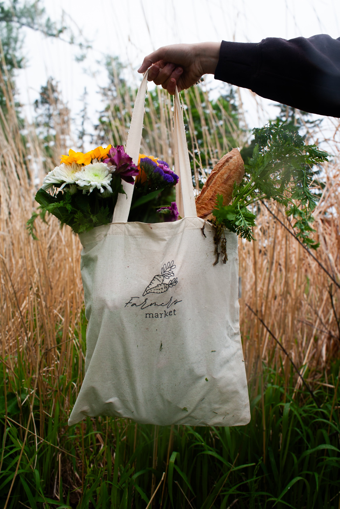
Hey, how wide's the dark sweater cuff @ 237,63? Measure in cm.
8.6
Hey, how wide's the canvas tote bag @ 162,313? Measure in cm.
29.8
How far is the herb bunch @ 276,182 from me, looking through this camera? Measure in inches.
30.7
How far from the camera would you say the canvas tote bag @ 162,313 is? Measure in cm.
76.1
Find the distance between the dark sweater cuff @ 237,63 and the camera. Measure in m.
0.863
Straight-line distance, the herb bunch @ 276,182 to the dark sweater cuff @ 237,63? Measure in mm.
296
